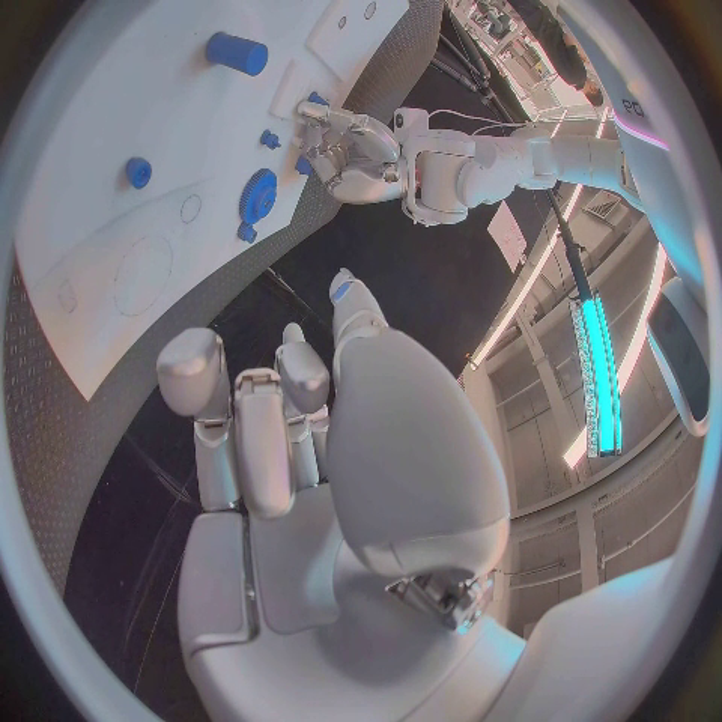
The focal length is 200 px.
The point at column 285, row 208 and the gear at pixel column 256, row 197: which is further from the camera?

The point at column 285, row 208.

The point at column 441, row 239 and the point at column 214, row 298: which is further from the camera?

The point at column 441, row 239.

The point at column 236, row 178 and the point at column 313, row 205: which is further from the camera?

The point at column 313, row 205.

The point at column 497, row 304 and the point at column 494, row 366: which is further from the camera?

The point at column 494, row 366.

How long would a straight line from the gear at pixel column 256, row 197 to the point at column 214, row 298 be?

About 14.3 cm.

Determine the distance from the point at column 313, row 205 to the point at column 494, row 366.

About 323.7 cm.

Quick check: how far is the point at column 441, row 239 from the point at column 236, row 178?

About 107.5 cm.

